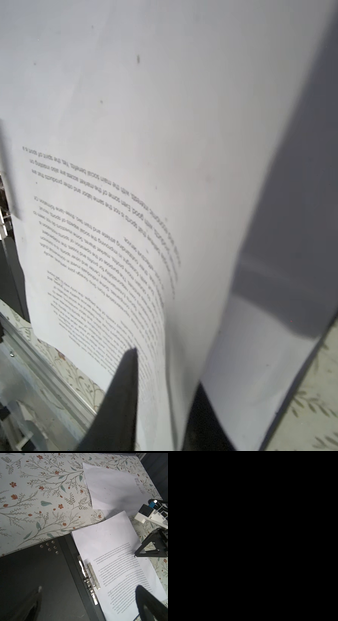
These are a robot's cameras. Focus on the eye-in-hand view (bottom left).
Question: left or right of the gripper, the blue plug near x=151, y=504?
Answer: Right.

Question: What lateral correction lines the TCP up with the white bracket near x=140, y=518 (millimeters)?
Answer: 154 millimeters to the right.

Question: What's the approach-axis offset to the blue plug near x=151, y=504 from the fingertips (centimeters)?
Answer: 21.8 centimeters.

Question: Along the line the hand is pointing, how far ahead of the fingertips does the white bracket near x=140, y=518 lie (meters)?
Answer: 0.206 meters.

